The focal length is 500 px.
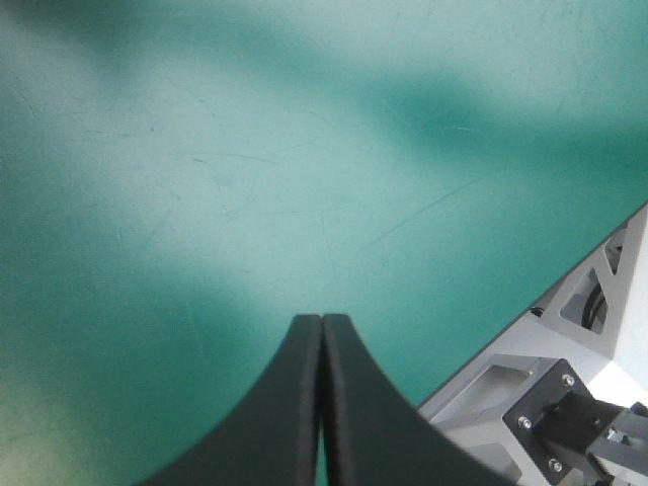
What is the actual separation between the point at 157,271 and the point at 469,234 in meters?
0.197

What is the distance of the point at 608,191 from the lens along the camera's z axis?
360mm

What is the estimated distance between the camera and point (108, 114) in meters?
0.286

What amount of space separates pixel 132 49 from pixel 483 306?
0.879ft

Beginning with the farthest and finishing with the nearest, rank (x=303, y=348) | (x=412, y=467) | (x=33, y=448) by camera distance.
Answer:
(x=33, y=448)
(x=303, y=348)
(x=412, y=467)

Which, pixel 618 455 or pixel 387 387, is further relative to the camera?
pixel 618 455

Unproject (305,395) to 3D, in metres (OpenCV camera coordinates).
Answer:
(-0.002, 0.029, 0.081)

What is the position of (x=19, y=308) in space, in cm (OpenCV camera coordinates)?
(-15.8, 4.8, 26.6)

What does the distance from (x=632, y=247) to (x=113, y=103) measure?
18.97 inches

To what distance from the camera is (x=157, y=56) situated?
29.5 centimetres

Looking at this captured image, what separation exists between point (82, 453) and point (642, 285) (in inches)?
19.84

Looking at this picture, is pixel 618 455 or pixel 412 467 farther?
pixel 618 455

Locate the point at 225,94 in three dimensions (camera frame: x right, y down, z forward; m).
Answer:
(-0.057, -0.074, 0.302)

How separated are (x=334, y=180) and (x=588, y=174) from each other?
18.6cm

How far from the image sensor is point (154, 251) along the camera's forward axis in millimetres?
284

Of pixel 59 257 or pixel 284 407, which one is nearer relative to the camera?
pixel 284 407

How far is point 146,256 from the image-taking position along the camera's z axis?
28.3cm

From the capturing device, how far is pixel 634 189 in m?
0.365

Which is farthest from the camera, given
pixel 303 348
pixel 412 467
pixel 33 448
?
pixel 33 448

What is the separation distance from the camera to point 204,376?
0.928 ft

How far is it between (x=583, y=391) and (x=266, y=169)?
28.1 cm

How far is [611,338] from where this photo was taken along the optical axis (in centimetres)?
50.5

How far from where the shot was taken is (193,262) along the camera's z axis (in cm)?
28.8
